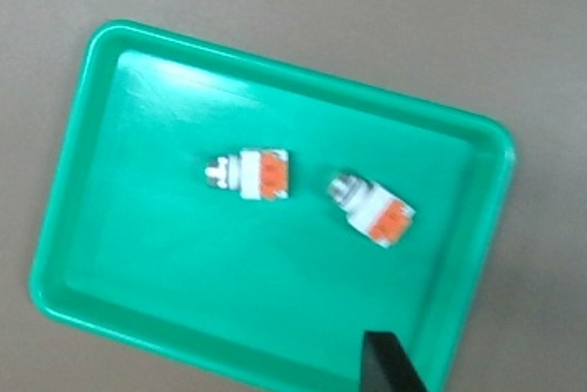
- the green tray at (x=161, y=251) span across: 0.337 m
